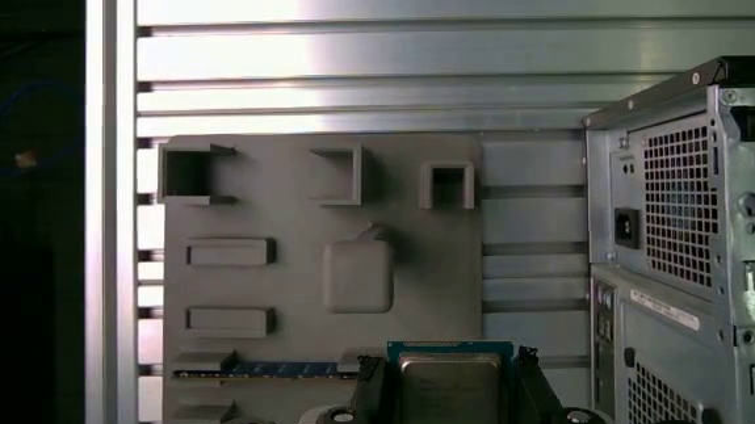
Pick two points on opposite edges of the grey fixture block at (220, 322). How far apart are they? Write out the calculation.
Physical size ≈ 5.8 cm
Opposite edges: (187, 322), (271, 322)
Apparent size = 271 − 187 = 84 px
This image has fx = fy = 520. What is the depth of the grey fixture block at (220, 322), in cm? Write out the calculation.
Distance = focal length × physical size / apparent size = 520 × 5.8 / 84 = 35.9 cm
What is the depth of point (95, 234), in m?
0.365
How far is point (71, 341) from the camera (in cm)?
120.1
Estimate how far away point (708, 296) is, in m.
0.233
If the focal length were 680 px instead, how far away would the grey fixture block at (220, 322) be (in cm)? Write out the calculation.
Distance = focal length × physical size / apparent size = 680 × 5.8 / 84 = 47.0 cm
